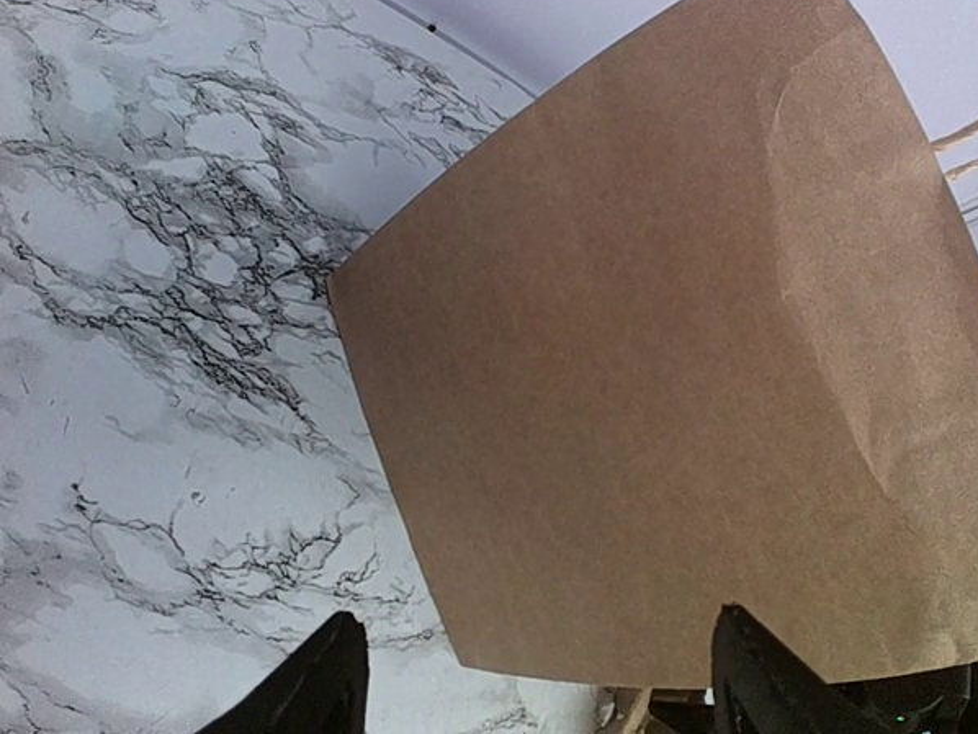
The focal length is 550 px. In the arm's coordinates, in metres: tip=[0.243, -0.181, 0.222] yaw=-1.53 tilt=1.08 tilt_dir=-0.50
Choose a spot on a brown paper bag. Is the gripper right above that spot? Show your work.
Brown paper bag: at (681, 357)
Where the gripper would land: (248, 590)
Offset right in the picture ≈ 0.082 m
Offset up in the picture ≈ 0.085 m
Picture right, in the arm's axes = (cos(yaw), sin(yaw)) = (cos(-1.53), sin(-1.53)) = (0.041, -0.999)
Picture up, in the arm's axes = (-sin(yaw), cos(yaw)) = (0.999, 0.041)
Move = offset right × picture right + offset up × picture up = 0.082 × (0.041, -0.999) + 0.085 × (0.999, 0.041) = (0.088, -0.078) m
Target = tip + move = (0.243, -0.181) + (0.088, -0.078) = (0.331, -0.259) m
Length of the move = √(0.088² + (-0.078)²) = 0.118 m
Lined up (within 0.02 m)? 0.118 ≥ 0.02, so no
